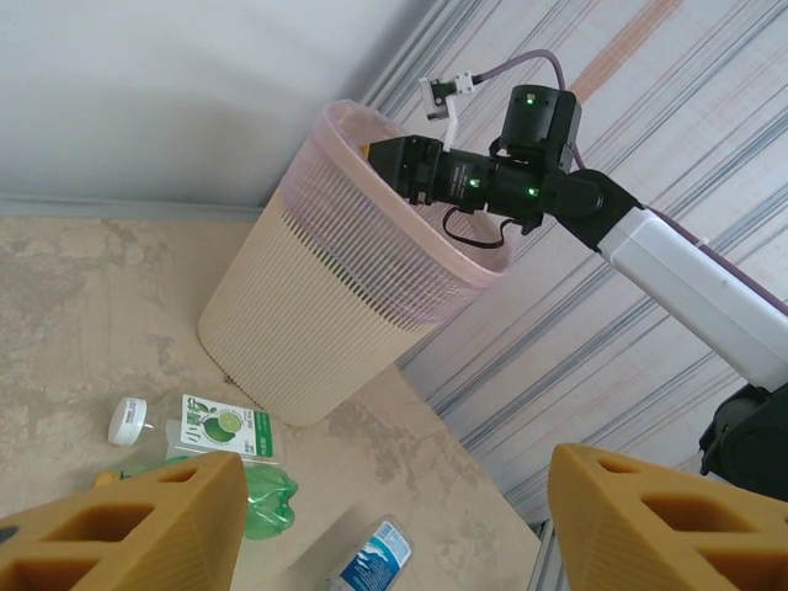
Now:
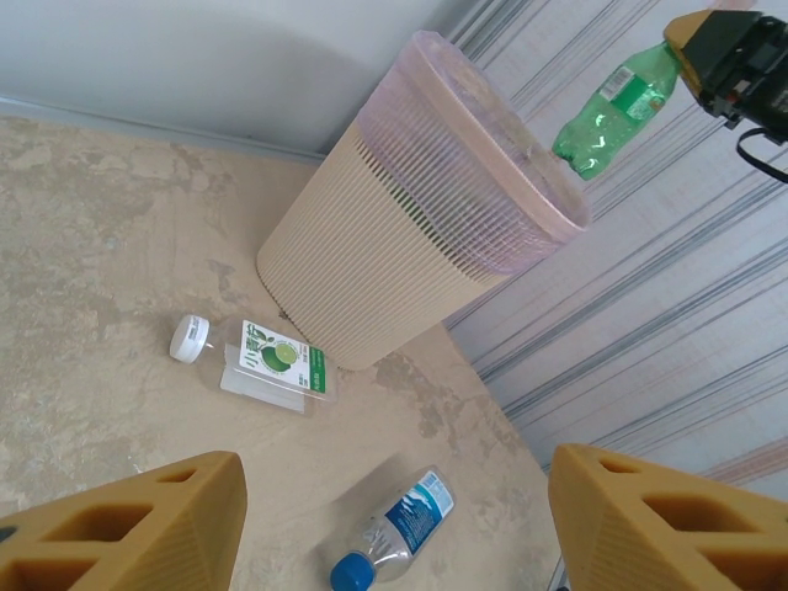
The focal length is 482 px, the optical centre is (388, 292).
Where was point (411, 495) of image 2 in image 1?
[367, 550]
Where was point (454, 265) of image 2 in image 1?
[385, 319]
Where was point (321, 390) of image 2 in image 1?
[269, 454]
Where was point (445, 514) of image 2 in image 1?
[402, 563]
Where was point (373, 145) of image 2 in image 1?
[296, 213]
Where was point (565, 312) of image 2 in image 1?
[510, 340]
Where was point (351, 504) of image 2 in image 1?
[309, 566]
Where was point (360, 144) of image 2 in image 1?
[284, 212]
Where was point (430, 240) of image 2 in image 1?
[359, 298]
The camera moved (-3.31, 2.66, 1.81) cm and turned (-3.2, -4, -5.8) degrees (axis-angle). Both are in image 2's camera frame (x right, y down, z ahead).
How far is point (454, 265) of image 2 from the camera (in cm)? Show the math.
In image 1: (385, 319)
Lens distortion: small
With the camera's turn undone = (385, 319) rotated by (3.2, 4, 5.8) degrees = (417, 293)
Disparity in x = 417 - 454 = -37 px
Pixels from centre = 417 - 388 = 29 px
Depth = (focal length * move right - pixels from centre * move ahead) / disparity = (482 * (-3.31) - 29 * 1.81) / (-37) = (-1595.42 - 52.49) / (-37) = -1647.91 / (-37) = 44.5 cm
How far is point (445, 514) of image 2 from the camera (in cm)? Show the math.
In image 1: (402, 563)
Lens distortion: small
With the camera's turn undone = (402, 563) rotated by (3.2, 4, 5.8) degrees = (409, 531)
Disparity in x = 409 - 445 = -36 px
Pixels from centre = 409 - 388 = 21 px
Depth = (focal length * move right - pixels from centre * move ahead) / disparity = (482 * (-3.31) - 21 * 1.81) / (-36) = (-1595.42 - 38.01) / (-36) = -1633.43 / (-36) = 45.4 cm
